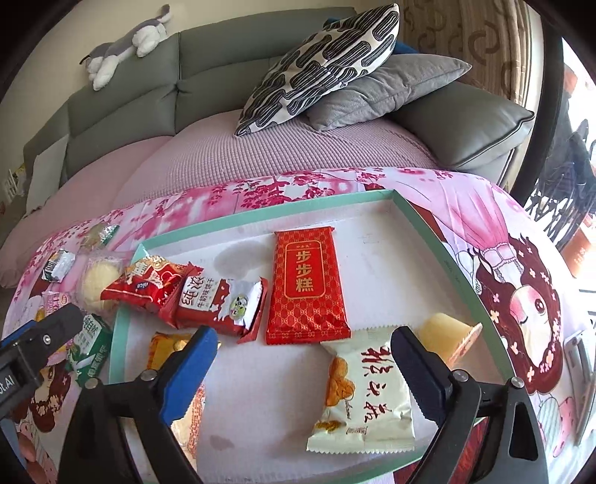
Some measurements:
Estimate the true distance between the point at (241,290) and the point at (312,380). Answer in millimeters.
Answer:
Approximately 82 mm
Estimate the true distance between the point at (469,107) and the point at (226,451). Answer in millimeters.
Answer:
Approximately 629 mm
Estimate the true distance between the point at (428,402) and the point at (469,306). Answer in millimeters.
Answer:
Approximately 126 mm
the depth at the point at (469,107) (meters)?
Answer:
Approximately 0.294 m
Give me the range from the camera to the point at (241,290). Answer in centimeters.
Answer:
Approximately 16.3 cm
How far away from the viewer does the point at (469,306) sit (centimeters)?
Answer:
Approximately 15.0 cm
